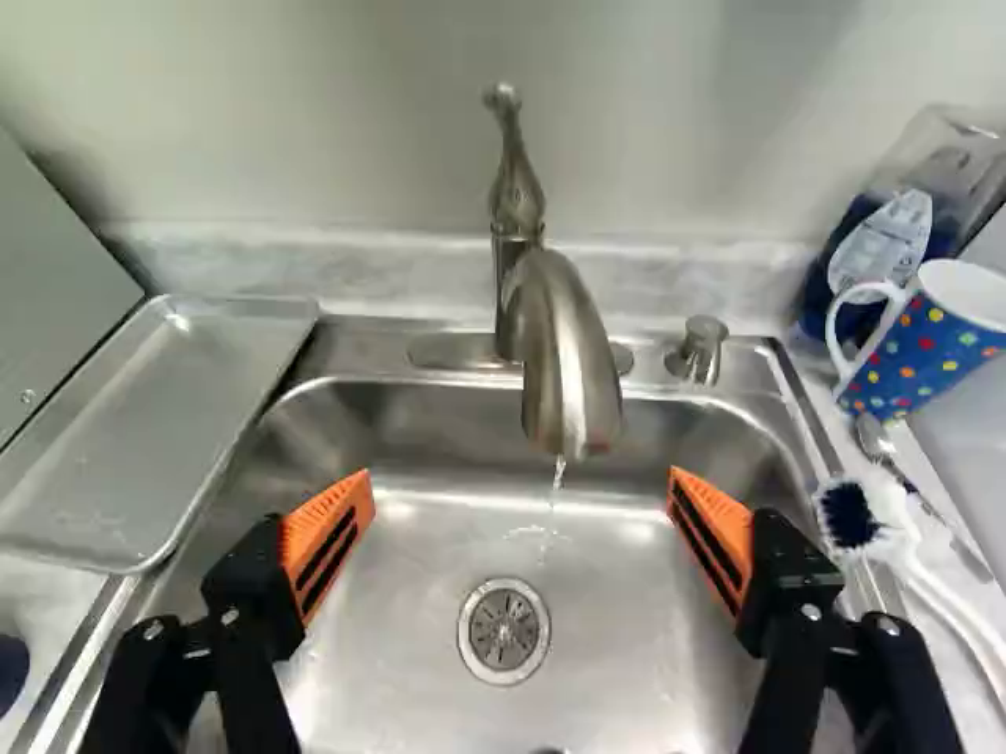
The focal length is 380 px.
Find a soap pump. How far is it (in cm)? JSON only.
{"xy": [698, 351], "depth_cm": 39.9}
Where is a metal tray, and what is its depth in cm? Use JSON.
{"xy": [157, 426], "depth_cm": 38.8}
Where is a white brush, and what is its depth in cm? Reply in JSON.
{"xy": [926, 574], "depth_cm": 26.7}
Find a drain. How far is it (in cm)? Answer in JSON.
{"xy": [505, 630], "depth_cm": 46.1}
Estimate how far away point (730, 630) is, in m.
0.413
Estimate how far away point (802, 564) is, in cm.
11.1
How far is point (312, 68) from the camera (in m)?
0.326
